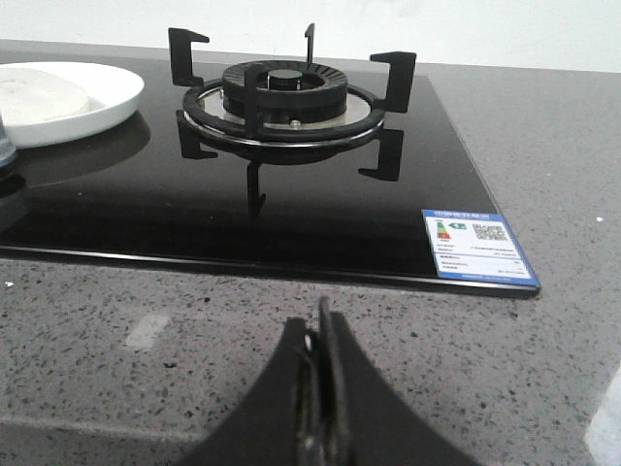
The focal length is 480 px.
### How far back from the lens is the surface at [138, 45] in m? Answer in JSON.
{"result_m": 0.687}

### What depth would a depth sensor at the camera report for the rating sticker near [477, 246] in m? Answer in JSON.
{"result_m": 0.254}

### Which is at a greater distance from the camera, the surface at [551, 422] or the surface at [59, 139]? Answer in JSON.
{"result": "surface at [59, 139]"}

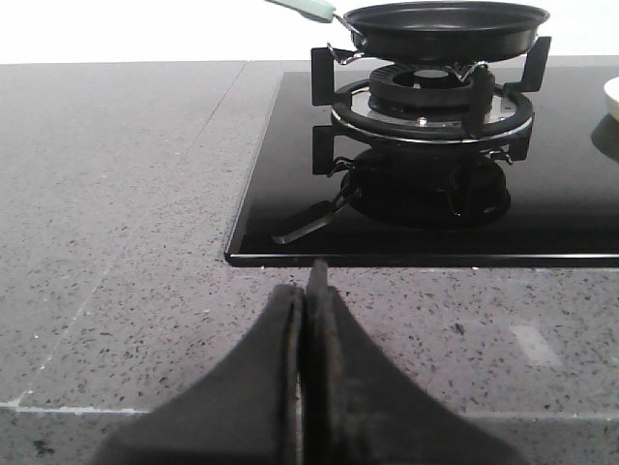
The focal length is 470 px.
### How far back from the lens is the speckled stone counter near [117, 243] in m? Answer in JSON.
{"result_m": 0.265}

### What depth would a depth sensor at the camera report for the surface at [409, 113] in m? Answer in JSON.
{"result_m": 0.396}

### Which is at a greater distance from the camera, the surface at [253, 23] or the surface at [33, 248]? Answer in JSON.
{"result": "surface at [253, 23]"}

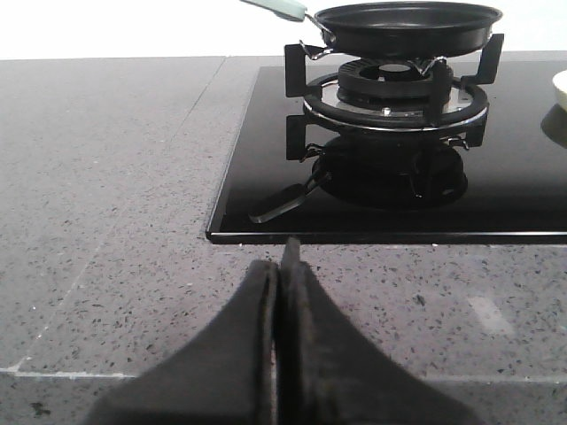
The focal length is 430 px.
### How far back from the lens is the surface at [362, 91] in m? Answer in JSON.
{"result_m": 0.401}

### What depth would a depth sensor at the camera report for the surface at [22, 365] in m? Answer in JSON.
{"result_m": 0.175}

### Which is at a greater distance from the camera, the grey speckled counter near [106, 220] or the surface at [221, 64]? Answer in JSON.
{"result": "surface at [221, 64]"}

